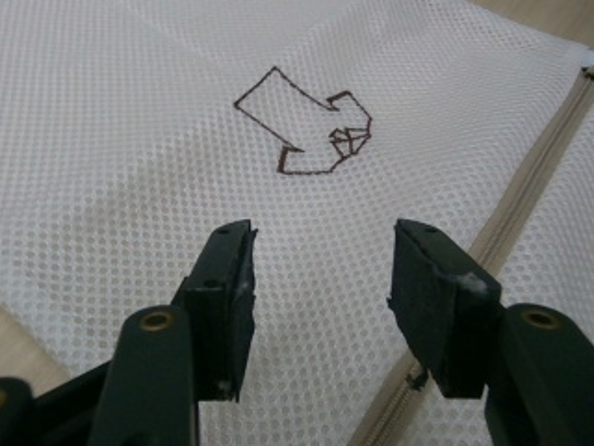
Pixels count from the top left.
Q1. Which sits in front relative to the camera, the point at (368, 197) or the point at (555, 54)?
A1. the point at (368, 197)

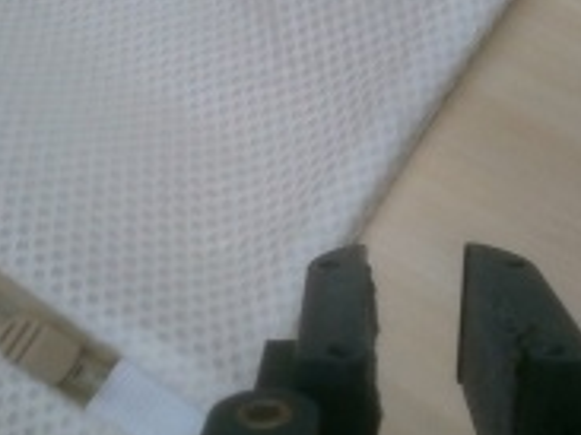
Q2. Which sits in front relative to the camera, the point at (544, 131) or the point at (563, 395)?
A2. the point at (563, 395)

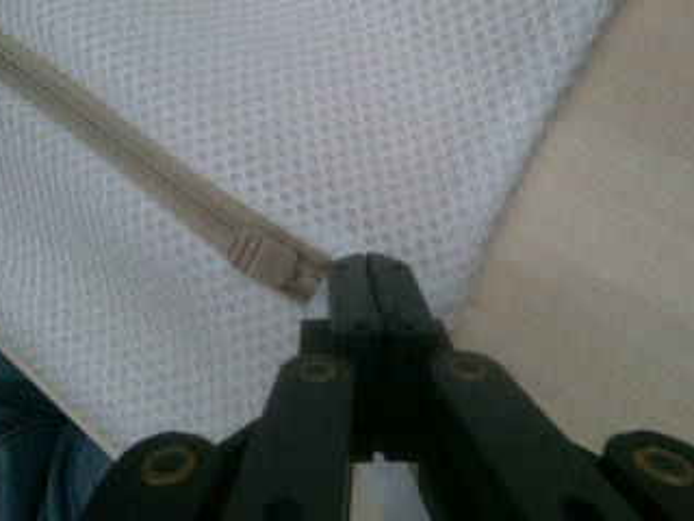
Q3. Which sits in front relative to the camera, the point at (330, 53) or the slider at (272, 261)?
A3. the slider at (272, 261)

